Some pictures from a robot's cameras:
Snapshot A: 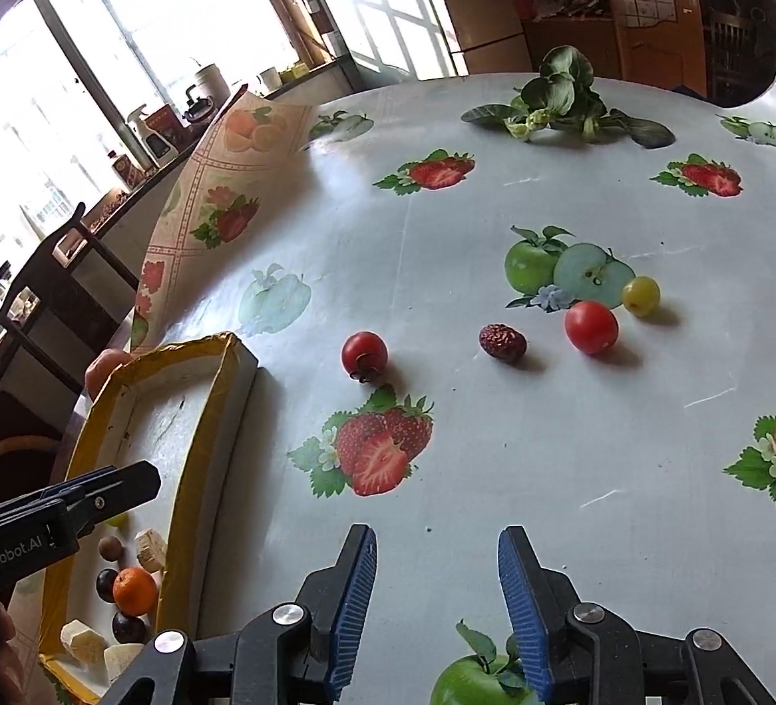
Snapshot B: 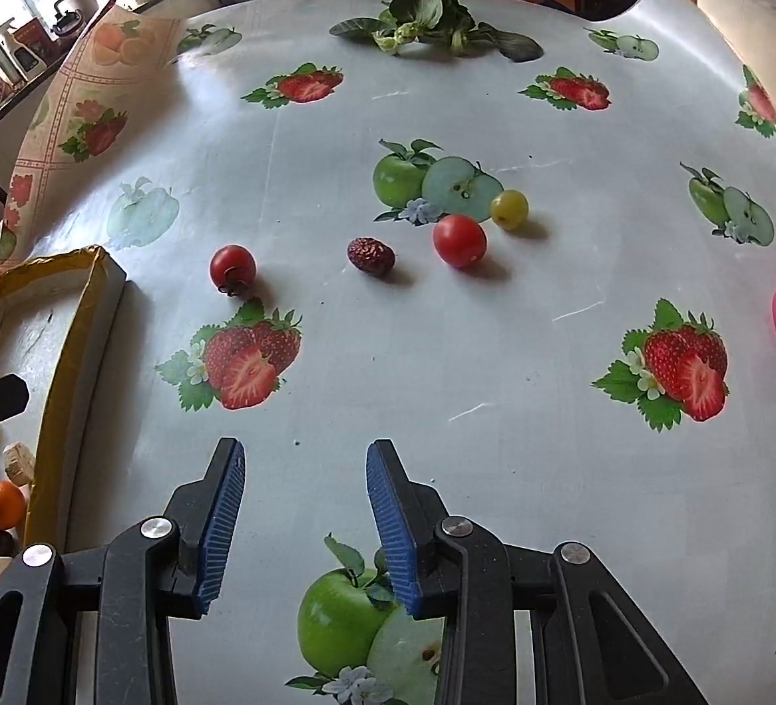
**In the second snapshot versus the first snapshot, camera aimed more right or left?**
right

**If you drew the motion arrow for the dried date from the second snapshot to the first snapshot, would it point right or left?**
right

